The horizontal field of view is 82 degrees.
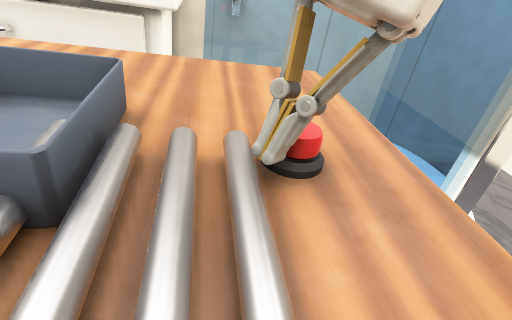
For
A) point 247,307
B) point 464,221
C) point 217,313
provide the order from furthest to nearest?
point 464,221
point 217,313
point 247,307

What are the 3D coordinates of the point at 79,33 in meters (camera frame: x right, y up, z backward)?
(-0.620, 0.444, -1.033)

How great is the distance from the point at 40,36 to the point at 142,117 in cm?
99.2

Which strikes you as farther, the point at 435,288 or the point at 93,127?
the point at 93,127

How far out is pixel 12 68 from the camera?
31.1cm

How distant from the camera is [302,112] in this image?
22.7cm

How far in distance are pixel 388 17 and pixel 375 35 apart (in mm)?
25

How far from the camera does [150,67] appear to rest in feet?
1.644

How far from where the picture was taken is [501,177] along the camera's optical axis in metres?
2.142

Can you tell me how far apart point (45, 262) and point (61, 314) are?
0.095 ft

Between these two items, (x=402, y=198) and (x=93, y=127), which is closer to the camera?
(x=93, y=127)

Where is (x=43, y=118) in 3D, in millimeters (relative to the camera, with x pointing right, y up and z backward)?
(-217, 42, -300)

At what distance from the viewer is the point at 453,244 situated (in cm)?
23.6

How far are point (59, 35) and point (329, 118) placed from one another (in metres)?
1.065

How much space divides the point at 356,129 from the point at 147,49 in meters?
0.976

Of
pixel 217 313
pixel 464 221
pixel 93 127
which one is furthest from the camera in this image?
pixel 464 221

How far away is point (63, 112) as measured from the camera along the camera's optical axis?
1.040ft

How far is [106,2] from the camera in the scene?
1023 millimetres

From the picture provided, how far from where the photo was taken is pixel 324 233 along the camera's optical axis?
225mm

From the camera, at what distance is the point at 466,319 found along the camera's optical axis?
7.09 inches

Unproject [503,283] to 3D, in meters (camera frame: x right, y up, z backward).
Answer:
(0.176, -0.088, -0.209)

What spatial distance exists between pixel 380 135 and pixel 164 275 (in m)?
0.346

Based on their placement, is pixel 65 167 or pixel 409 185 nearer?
pixel 65 167
